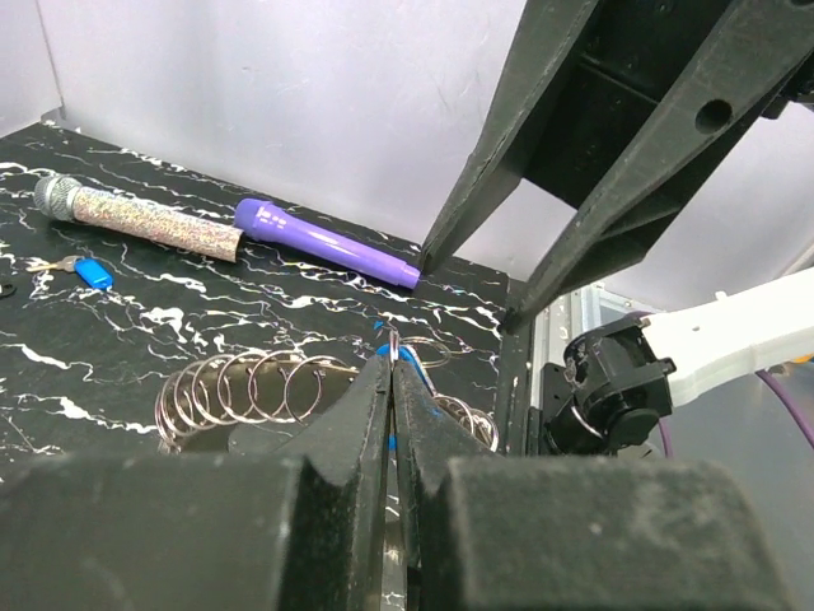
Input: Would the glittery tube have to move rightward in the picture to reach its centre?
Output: yes
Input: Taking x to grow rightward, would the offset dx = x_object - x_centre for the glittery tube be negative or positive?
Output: negative
